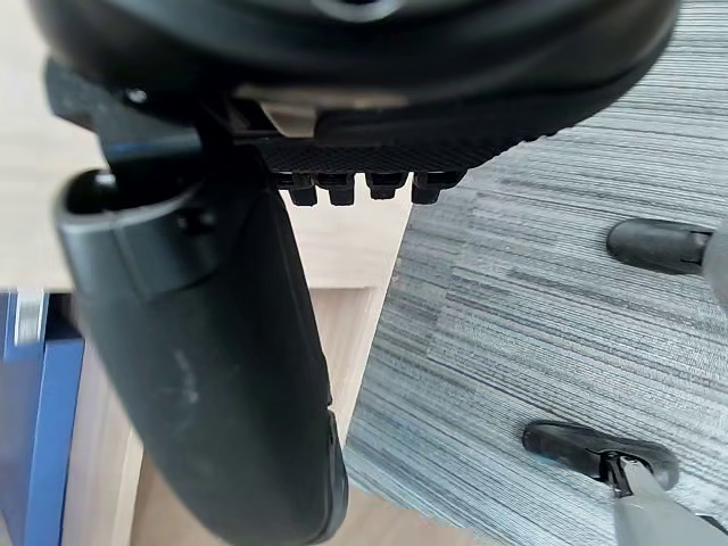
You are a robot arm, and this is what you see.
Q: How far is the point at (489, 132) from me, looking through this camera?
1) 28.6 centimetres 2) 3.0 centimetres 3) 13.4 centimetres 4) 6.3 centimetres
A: 4
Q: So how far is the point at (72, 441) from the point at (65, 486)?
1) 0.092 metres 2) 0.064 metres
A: 2
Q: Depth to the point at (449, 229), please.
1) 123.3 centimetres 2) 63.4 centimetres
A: 2
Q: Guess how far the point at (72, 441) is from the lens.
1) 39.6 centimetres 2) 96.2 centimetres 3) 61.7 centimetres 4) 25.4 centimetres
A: 1
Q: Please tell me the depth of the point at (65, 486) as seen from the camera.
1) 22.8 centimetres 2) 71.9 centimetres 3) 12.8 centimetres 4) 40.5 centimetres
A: 4
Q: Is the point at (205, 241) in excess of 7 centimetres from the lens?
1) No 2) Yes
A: 1
